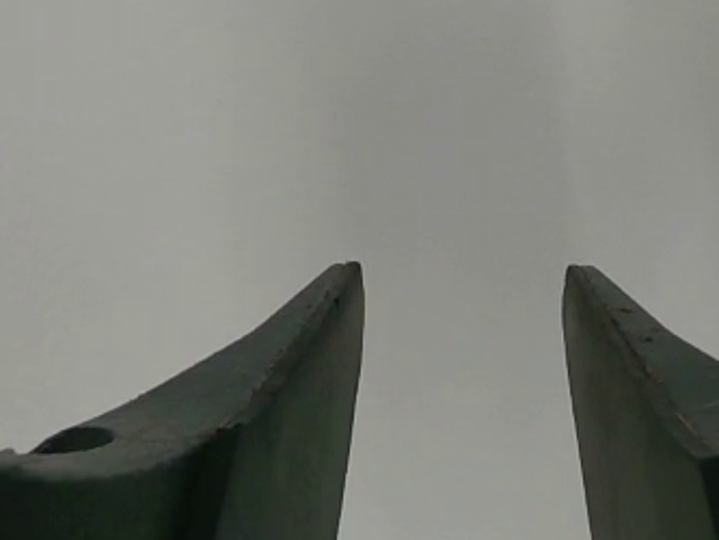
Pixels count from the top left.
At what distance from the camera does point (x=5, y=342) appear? 44.3 cm
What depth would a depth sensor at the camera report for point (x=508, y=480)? 35.6 cm
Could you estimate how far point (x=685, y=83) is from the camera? 30.5 cm
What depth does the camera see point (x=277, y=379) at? 9.7 cm
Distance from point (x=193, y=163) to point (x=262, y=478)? 31.7 cm
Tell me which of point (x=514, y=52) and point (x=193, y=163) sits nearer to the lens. point (x=514, y=52)
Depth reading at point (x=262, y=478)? 8.7 cm
